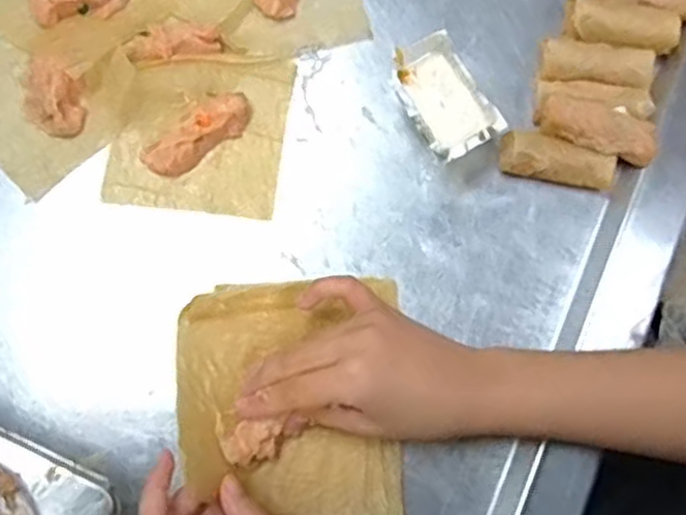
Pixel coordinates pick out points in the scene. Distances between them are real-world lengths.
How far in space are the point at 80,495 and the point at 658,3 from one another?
0.471 meters

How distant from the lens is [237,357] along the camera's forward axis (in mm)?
454

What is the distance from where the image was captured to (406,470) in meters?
0.448

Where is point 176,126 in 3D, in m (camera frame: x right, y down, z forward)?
(-0.112, -0.089, 0.483)

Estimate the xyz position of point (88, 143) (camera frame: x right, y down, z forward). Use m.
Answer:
(-0.171, -0.078, 0.485)

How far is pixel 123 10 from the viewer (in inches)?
19.70

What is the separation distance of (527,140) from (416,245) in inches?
3.94

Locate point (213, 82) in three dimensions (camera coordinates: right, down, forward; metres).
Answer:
(-0.089, -0.121, 0.488)

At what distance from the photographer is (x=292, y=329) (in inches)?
17.80

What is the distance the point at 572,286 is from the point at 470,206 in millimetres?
84

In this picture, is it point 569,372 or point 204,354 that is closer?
point 569,372

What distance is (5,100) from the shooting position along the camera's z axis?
0.490 m

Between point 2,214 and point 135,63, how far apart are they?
0.130 metres

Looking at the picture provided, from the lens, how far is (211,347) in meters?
0.453

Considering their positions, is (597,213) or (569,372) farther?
(597,213)

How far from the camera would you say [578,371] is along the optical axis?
15.72 inches

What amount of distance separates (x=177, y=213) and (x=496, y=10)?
0.886ft

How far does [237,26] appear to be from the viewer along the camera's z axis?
0.494 meters

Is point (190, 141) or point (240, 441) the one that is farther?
point (190, 141)

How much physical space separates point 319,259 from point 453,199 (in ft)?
0.321

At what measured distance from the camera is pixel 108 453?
453 millimetres
